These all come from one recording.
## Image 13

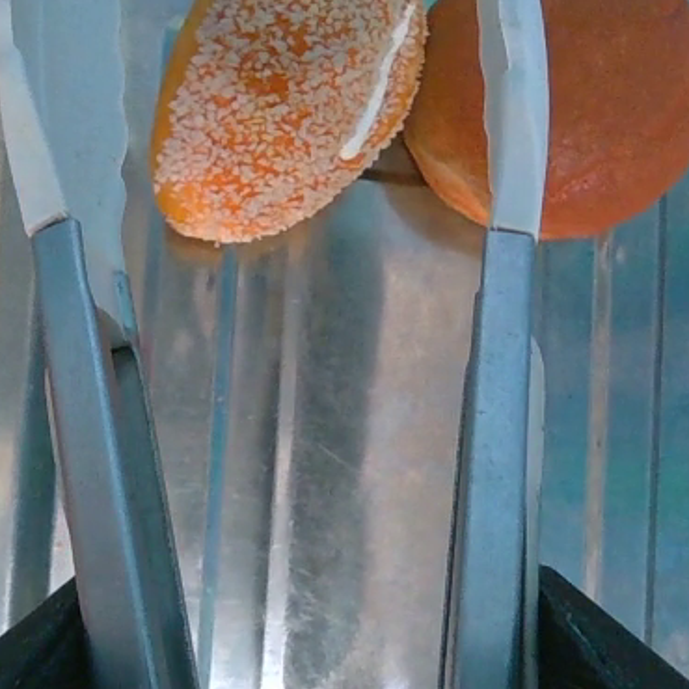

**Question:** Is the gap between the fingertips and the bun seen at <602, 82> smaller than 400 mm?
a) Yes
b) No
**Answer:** a

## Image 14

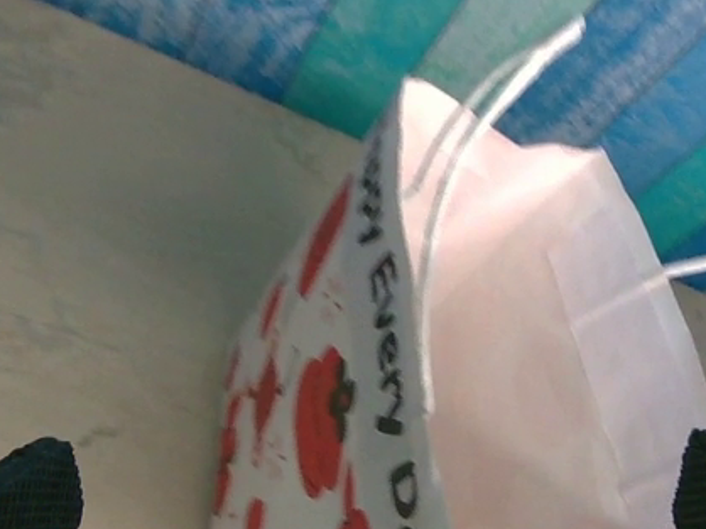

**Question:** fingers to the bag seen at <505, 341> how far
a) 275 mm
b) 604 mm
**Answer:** a

